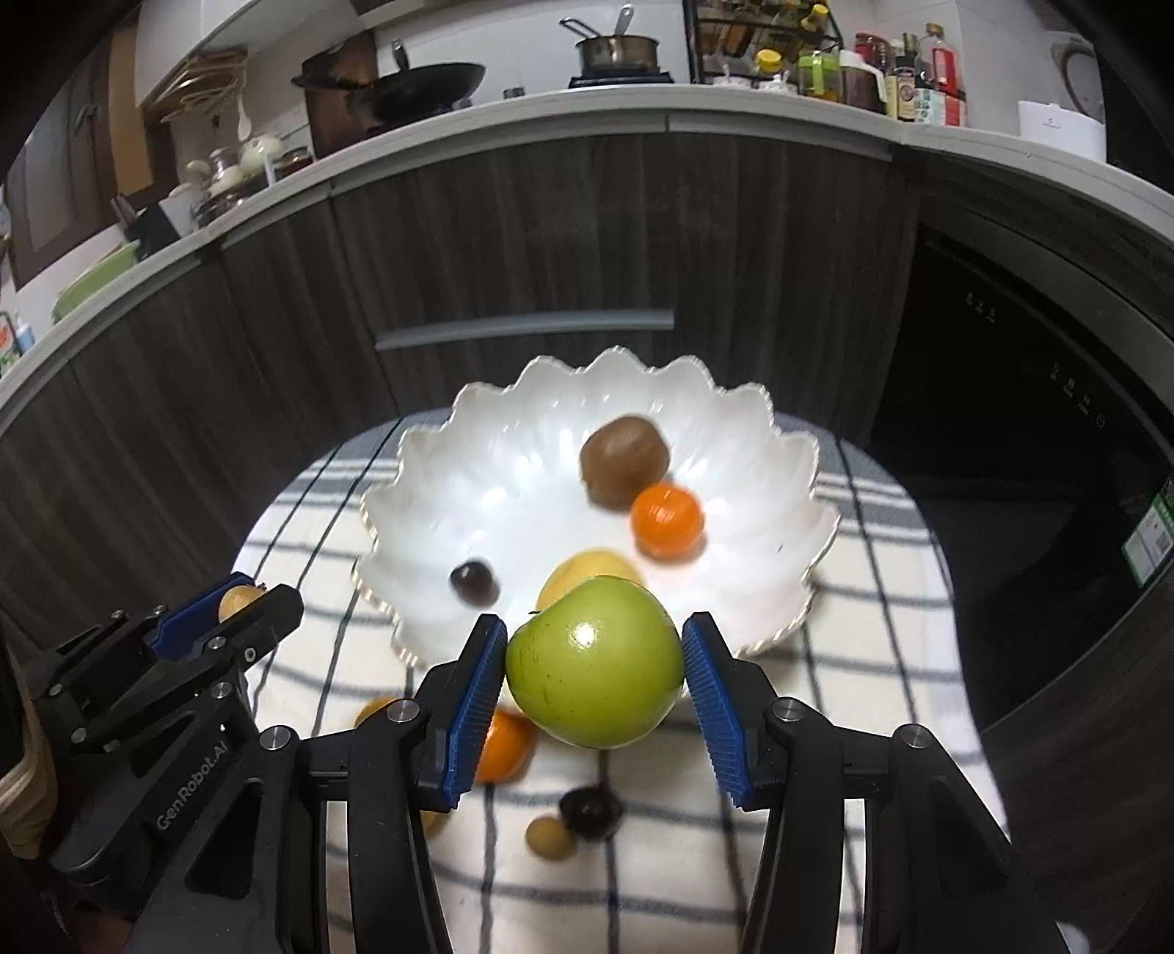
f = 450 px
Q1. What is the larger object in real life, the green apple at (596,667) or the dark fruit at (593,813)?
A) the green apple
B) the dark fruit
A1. A)

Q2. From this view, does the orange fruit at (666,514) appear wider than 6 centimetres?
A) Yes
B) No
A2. B)

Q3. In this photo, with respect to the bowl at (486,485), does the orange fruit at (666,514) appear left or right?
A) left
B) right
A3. B)

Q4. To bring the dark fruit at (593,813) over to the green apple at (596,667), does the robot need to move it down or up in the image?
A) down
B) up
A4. B)

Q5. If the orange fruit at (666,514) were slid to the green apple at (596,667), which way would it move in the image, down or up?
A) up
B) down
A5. B)

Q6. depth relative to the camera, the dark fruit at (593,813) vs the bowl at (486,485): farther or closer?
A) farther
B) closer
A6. B)

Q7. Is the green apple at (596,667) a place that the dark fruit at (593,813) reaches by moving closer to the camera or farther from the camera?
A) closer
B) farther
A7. A)

